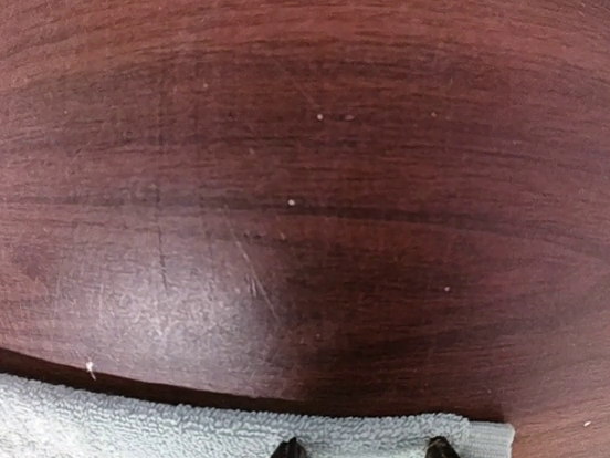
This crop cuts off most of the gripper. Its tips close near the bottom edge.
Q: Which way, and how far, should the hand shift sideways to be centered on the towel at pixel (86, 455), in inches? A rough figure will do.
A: 4 inches left
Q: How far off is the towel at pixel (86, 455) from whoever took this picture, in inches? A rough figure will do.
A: 4 inches
